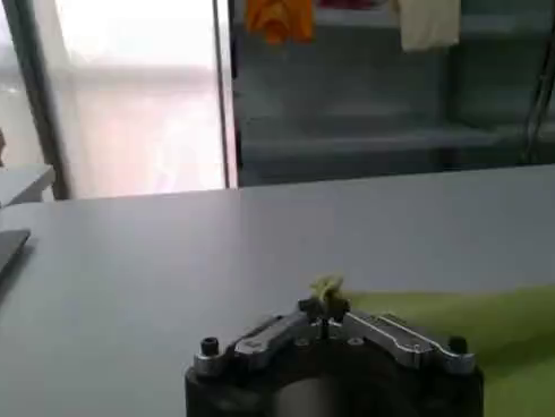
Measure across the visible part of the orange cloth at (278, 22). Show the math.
Actual size ≈ 17.5 cm
Opposite edges: (246, 22), (312, 22)
Apparent size = 312 - 246 = 66 px
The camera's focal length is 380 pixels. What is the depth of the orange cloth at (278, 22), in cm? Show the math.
Depth = focal length * actual size / apparent size = 380 * 17.5 / 66 = 100.8 cm
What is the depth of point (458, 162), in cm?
163.5
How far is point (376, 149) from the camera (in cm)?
119.9
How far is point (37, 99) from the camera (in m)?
1.430
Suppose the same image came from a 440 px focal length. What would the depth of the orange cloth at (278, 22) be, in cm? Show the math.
Depth = focal length * actual size / apparent size = 440 * 17.5 / 66 = 116.7 cm
